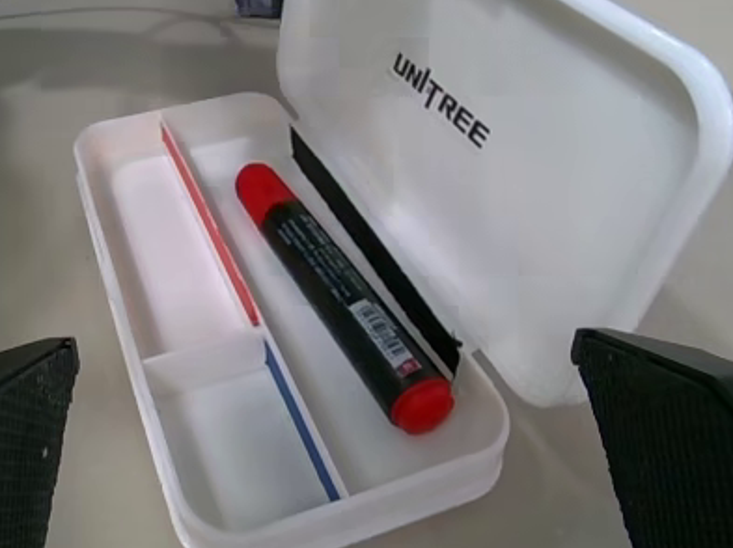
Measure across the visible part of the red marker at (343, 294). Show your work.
Physical span ≈ 1.5 cm
Edges: (319, 314), (363, 279)
Span in the image = sqrt((363 - 319)^2 + (314 - 279)^2) = 56 px
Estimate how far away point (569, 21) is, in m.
0.142
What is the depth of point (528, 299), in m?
0.164
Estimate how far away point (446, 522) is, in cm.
16.3
